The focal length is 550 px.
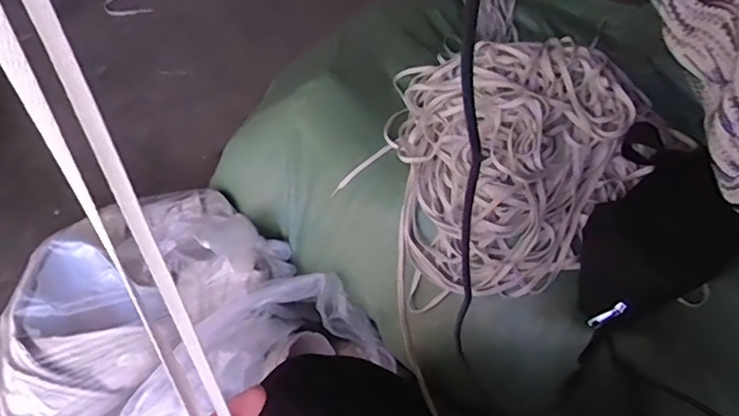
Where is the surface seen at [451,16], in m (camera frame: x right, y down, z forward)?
(0.164, -0.383, 1.099)

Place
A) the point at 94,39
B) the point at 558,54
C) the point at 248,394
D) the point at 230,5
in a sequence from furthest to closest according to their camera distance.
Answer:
the point at 230,5
the point at 94,39
the point at 558,54
the point at 248,394

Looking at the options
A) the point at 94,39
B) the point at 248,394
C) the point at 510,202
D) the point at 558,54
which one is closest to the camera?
the point at 248,394

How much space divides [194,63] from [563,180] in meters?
1.07

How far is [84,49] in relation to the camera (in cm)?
162.3

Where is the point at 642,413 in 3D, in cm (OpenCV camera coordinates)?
(32.6, 24.6, 65.8)

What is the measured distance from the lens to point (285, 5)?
6.701 feet

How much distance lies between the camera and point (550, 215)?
2.283ft

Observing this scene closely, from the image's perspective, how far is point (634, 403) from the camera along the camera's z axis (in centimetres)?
65.7

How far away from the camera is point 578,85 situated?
2.422 ft

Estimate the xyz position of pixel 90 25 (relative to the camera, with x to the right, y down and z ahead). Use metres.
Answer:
(-0.845, -0.554, 1.669)

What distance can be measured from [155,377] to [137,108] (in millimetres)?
974

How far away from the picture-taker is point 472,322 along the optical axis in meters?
0.71

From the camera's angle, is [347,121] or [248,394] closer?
[248,394]

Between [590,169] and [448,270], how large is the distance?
236mm

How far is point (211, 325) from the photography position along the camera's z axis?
776mm

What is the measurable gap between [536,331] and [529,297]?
4.4 centimetres

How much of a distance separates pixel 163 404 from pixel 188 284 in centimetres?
17.3

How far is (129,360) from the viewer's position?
75.1cm

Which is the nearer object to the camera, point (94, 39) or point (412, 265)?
point (412, 265)

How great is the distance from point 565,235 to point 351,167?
0.30m

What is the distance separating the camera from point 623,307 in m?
0.62

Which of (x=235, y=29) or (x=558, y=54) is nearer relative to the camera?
(x=558, y=54)
